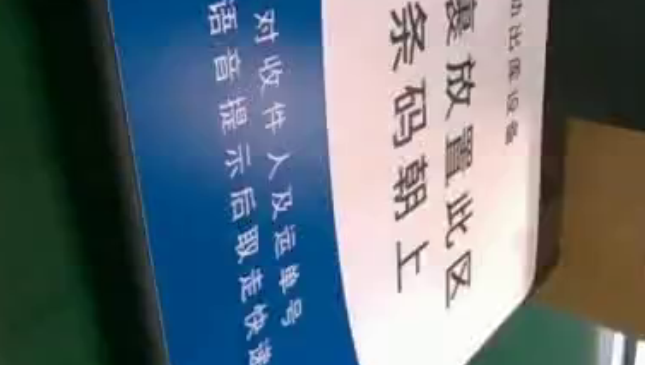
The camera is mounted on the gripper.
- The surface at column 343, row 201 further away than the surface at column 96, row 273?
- Yes
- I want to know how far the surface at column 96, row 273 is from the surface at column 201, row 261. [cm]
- 3.5 cm
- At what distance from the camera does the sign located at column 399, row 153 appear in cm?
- 30.3 cm
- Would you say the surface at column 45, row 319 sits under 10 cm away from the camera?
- No
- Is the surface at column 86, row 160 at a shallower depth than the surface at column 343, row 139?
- Yes
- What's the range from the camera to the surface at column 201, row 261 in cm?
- 22.9 cm
